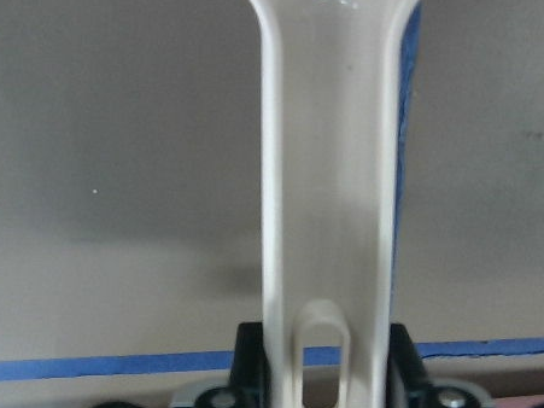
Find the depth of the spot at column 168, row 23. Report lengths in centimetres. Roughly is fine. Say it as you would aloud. eighteen centimetres
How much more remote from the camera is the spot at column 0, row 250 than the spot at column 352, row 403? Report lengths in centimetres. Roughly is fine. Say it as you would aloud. five centimetres
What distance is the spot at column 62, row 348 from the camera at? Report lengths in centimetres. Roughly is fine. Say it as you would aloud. twenty-one centimetres
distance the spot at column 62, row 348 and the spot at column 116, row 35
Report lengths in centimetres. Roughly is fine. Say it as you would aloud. twelve centimetres
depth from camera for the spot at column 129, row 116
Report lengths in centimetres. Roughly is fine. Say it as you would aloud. nineteen centimetres
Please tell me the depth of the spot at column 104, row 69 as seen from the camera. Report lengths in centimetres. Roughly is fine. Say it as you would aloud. eighteen centimetres
